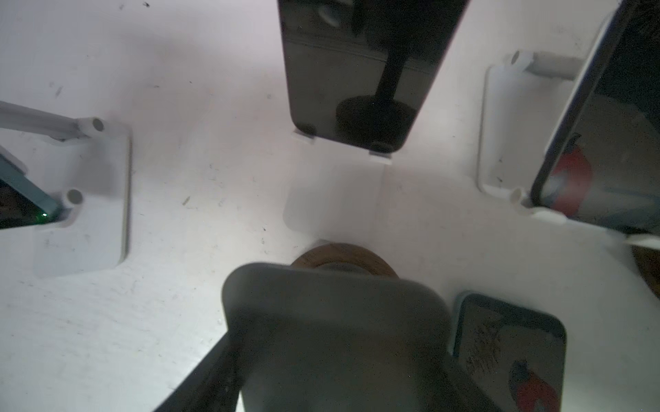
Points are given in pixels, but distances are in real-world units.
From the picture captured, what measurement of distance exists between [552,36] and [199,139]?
0.323m

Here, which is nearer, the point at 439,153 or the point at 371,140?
the point at 371,140

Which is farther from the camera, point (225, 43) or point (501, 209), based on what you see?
point (225, 43)

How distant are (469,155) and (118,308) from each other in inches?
11.46

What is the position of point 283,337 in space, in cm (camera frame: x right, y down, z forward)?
(-1.5, 4.0, 7.3)

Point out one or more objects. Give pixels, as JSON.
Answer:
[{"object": "grey phone", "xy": [335, 331]}]

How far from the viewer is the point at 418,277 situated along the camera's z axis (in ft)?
0.561

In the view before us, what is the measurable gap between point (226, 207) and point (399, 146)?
0.136 meters

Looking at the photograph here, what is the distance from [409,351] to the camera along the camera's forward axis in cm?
6.8

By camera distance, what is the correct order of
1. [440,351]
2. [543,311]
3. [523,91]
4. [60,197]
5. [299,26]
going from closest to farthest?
[440,351] < [299,26] < [60,197] < [543,311] < [523,91]

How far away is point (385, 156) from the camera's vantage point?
0.479 feet

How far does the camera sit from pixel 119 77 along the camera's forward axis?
209 millimetres

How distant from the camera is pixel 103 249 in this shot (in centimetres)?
17.2

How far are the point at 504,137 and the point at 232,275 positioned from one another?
0.217 meters

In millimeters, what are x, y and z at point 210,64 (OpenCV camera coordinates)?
(-107, -117, 209)

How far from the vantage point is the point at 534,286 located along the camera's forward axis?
0.552ft

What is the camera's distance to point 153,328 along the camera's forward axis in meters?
0.167

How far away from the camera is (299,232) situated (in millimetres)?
179
